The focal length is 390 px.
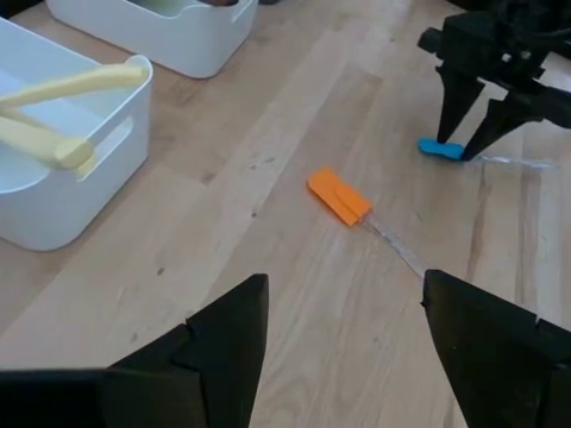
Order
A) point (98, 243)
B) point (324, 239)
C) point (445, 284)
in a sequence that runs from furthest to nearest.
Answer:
point (324, 239)
point (98, 243)
point (445, 284)

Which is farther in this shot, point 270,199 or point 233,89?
point 233,89

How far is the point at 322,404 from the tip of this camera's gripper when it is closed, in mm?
173

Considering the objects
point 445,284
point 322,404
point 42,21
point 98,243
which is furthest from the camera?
point 42,21

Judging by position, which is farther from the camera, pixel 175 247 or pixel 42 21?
pixel 42 21

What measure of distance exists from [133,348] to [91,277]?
58 mm

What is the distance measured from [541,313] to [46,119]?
44.7cm

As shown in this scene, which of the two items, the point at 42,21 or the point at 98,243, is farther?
the point at 42,21

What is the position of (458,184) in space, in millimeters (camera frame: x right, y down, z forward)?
(178, -30, 386)

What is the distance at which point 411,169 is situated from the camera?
1.257 feet

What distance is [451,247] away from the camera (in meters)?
0.34

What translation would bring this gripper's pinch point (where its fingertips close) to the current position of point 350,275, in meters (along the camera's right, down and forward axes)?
(0.035, 0.028, 0.194)

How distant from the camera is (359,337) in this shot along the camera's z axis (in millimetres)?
276

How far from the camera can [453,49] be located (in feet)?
1.08

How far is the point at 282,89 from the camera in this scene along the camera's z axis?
0.41 meters

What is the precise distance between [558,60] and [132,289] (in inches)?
27.37

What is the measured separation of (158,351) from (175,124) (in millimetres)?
315

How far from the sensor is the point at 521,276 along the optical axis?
33.7 cm

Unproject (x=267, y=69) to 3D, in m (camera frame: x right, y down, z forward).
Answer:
(-0.019, -0.157, 0.420)

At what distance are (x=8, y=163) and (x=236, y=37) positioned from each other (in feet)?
0.78

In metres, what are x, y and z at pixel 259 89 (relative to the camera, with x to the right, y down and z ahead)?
(-0.026, -0.128, 0.401)

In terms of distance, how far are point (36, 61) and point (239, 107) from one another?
166mm

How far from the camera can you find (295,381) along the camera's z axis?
0.25 metres

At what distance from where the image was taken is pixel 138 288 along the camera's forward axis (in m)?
0.27

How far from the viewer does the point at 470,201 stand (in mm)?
376

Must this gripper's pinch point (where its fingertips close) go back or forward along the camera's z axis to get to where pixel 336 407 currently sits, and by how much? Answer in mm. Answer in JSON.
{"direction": "forward", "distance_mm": 139}

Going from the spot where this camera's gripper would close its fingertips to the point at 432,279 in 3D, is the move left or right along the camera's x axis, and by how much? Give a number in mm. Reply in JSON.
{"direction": "right", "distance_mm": 22}
